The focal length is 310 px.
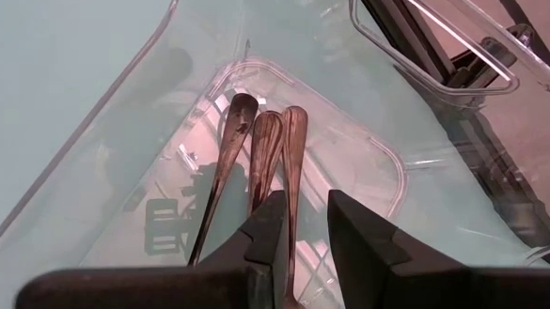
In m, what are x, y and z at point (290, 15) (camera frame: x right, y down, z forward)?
(0.010, -0.097, 0.211)

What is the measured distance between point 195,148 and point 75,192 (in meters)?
0.07

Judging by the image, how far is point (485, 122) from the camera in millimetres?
210

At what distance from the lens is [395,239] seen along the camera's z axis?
6.9 cm

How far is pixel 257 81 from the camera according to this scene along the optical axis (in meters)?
0.20

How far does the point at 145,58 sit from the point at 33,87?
65 mm

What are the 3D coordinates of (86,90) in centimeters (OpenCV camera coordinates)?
(-11.4, -3.8, 18.0)

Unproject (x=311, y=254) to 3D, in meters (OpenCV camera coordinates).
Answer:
(0.024, 0.065, 0.195)

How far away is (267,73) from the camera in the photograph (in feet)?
0.66

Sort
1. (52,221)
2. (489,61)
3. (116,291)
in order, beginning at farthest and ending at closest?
(489,61)
(52,221)
(116,291)

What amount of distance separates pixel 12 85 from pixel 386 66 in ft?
0.79

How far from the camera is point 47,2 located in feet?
0.59

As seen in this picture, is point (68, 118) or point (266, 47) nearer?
point (68, 118)

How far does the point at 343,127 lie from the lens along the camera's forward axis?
0.21 m

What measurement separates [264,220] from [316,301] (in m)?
0.14

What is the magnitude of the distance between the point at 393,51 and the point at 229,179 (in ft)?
0.49

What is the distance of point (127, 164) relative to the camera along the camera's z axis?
0.18m

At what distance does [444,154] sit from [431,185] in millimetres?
25

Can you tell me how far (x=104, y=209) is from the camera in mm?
175

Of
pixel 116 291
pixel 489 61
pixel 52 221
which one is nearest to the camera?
pixel 116 291

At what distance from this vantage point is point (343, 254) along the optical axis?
0.09 metres

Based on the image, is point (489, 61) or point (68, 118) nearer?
point (68, 118)

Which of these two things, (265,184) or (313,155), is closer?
(265,184)
